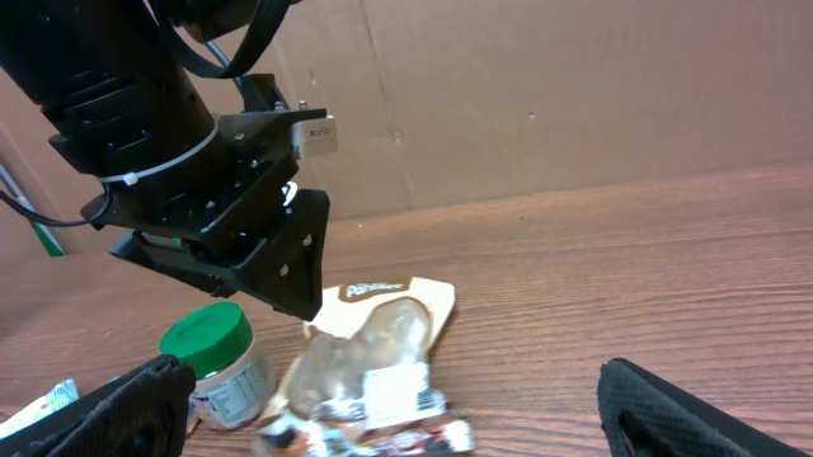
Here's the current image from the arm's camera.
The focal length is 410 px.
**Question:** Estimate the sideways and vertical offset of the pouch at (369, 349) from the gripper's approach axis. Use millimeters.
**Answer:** left: 28; down: 150

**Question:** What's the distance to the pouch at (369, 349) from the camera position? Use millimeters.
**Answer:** 323

